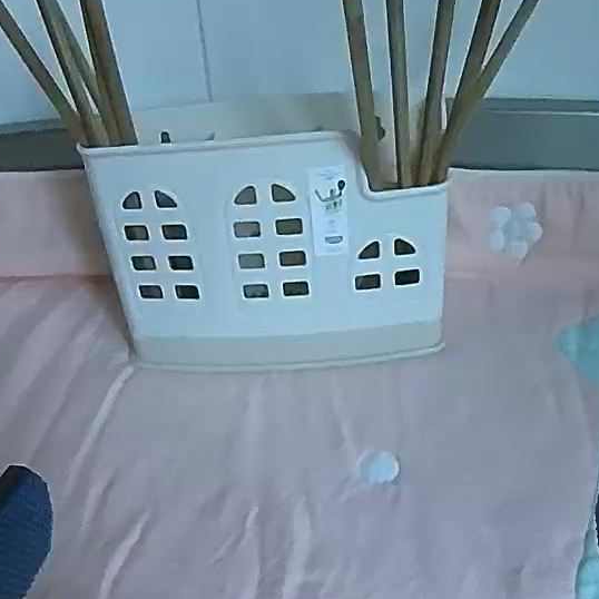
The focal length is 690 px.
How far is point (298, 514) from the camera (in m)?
0.307
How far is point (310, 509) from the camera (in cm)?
30.9
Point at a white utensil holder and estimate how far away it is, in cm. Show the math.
Pixel: (249, 239)
Edge pixels: (105, 246), (447, 219)
Size in the image = sqrt((447 - 105)^2 + (246 - 219)^2) = 343 px
Physical size ≈ 18.8 cm
Distance from the camera = focal length * physical size / size in the image = 690 * 18.8 / 343 = 37.8 cm
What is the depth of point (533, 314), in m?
0.428
